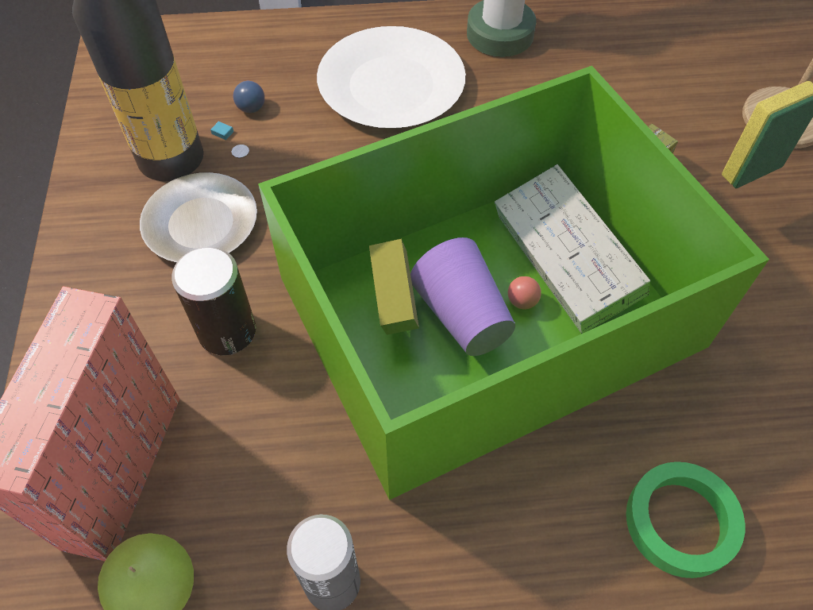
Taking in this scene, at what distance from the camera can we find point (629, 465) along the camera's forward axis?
786 mm

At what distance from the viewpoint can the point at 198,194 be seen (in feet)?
3.186

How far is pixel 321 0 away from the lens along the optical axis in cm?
222.9

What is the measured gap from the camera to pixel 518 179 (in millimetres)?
958

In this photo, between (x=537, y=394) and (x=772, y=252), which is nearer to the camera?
(x=537, y=394)

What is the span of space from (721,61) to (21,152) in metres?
1.630

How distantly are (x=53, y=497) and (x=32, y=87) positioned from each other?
5.760 feet

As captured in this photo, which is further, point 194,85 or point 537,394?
point 194,85

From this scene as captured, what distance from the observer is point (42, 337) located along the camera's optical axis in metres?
0.631

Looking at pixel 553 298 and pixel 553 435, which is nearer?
pixel 553 435

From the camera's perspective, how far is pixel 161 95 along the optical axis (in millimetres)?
884

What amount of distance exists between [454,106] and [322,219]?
1.088 feet

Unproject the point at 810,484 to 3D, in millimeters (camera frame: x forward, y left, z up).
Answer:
(775, -412, -183)

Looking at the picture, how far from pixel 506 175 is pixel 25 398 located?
59.1 cm

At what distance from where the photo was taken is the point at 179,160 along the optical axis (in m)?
0.970

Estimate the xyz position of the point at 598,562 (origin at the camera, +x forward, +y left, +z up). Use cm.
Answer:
(73.3, -18.5, -24.8)

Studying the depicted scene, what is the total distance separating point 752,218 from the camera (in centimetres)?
95.9
